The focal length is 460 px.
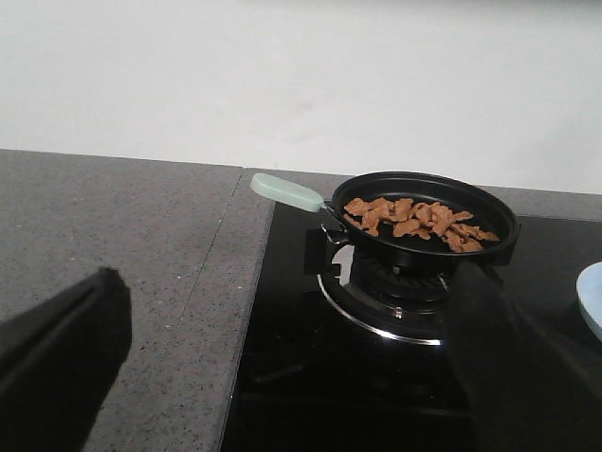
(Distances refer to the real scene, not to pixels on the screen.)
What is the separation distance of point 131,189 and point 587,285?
53.8 centimetres

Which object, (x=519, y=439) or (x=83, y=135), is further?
(x=83, y=135)

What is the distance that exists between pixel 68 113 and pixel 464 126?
57.4 centimetres

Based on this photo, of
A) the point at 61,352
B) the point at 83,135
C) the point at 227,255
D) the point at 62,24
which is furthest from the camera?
the point at 83,135

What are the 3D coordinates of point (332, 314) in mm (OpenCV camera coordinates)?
(28, 80, 427)

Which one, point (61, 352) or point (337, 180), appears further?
point (337, 180)

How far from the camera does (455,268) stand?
366mm

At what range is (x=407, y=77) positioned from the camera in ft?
2.07

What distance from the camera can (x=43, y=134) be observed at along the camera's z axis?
69.8 cm

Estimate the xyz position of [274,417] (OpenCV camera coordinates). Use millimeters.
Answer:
(-18, 133, 331)

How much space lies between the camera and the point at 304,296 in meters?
0.45

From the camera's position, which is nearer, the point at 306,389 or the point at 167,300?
the point at 306,389

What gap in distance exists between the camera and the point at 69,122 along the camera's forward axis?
0.69m

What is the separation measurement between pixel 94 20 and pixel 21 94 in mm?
163

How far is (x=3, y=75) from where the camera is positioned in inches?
25.65

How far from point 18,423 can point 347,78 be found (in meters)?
0.62

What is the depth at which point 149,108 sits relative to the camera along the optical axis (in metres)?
0.67

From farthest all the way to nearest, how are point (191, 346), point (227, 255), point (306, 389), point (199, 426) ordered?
point (227, 255), point (191, 346), point (306, 389), point (199, 426)

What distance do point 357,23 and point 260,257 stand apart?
1.094 feet

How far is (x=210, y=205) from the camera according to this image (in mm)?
601

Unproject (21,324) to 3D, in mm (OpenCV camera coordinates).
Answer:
(-43, 15, 74)

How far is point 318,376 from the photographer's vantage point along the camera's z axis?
0.36 m

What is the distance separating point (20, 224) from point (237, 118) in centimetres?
30.6
